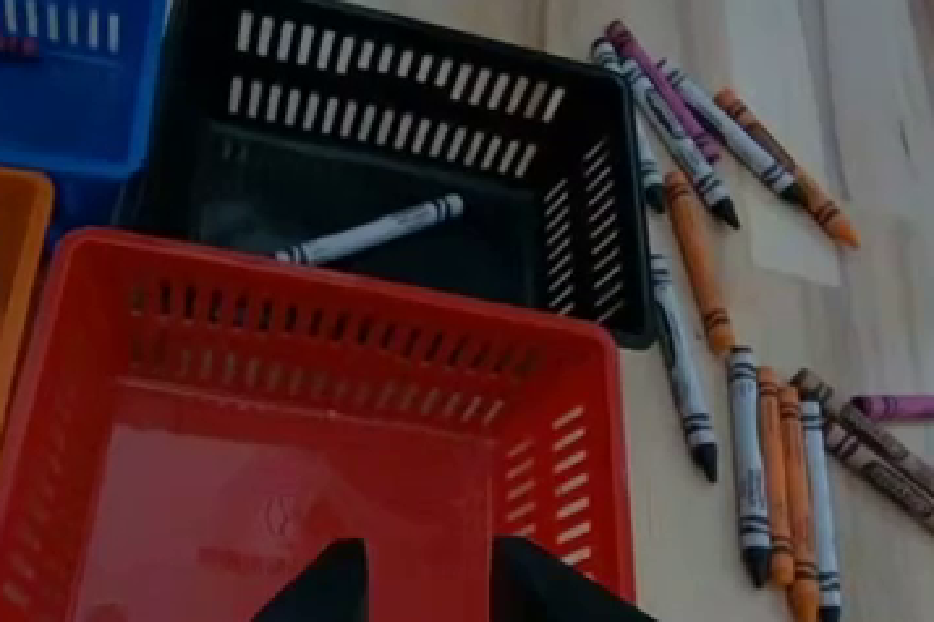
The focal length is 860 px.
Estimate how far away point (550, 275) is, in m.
0.305
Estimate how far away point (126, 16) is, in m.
0.296
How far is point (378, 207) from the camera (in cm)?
31.1
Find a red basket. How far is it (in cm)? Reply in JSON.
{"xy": [289, 487], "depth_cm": 25.8}
